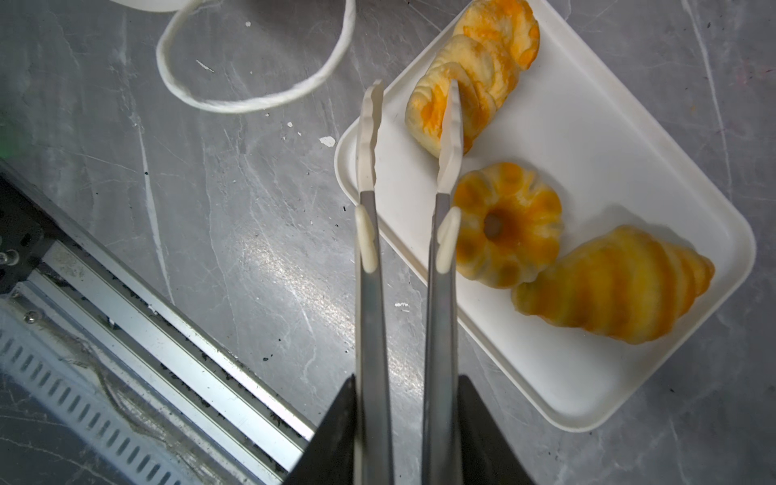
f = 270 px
<question>Which direction, left or right, do you sweep the croissant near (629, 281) to get it farther from the gripper, as the camera sees it?</question>
<answer>right</answer>
<question>Hooking the white tray near (572, 125) and towing it rightward across the picture would take it which way, away from the centre or toward the centre?</question>
<answer>away from the centre</answer>
<question>Imagine wiping the image blank with a sideways stroke beginning at the right border. Does the croissant vanish ahead of the centre point?</question>
<answer>yes</answer>
<question>Which side of the image centre is crowded by the white tray near (572, 125), left or right?</question>
<answer>right</answer>
